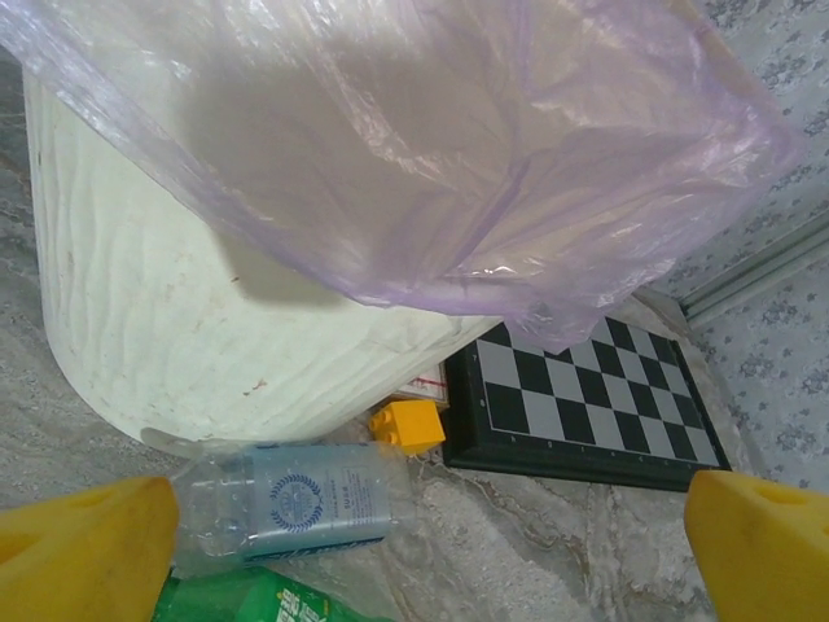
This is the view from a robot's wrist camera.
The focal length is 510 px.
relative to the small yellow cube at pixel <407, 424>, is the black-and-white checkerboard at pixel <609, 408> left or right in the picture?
right

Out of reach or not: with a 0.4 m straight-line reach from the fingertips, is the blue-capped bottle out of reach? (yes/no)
No

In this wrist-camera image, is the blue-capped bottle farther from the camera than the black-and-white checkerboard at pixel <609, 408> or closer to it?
closer

